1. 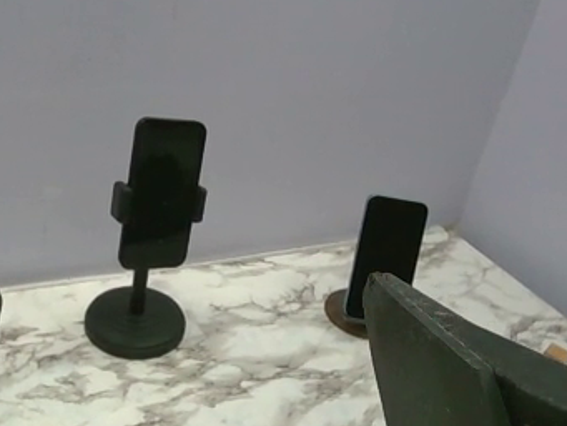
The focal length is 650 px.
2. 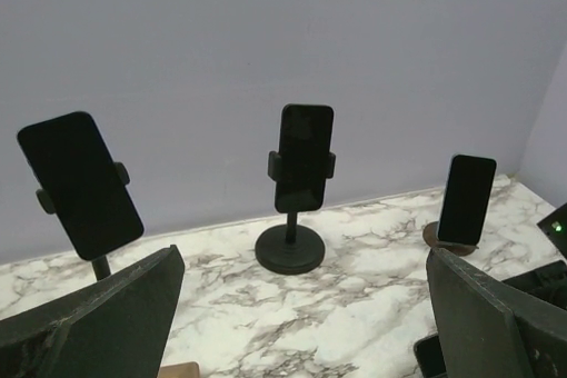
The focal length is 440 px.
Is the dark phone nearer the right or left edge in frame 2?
right
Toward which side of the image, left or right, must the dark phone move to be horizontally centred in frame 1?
right
